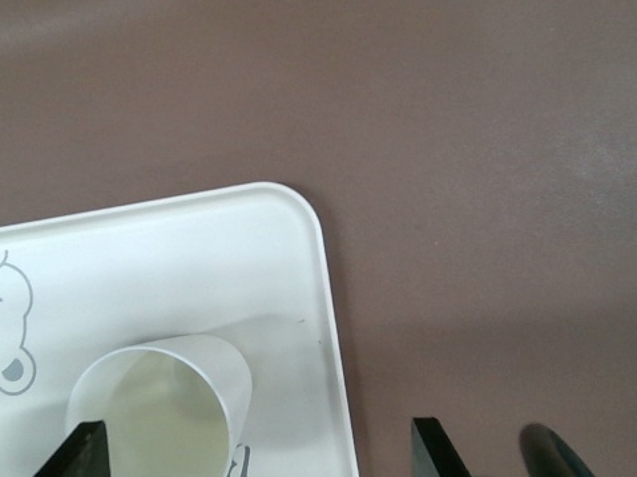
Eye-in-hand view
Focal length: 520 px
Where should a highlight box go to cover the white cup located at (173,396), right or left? left
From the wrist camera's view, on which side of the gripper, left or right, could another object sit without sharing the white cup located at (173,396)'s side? right
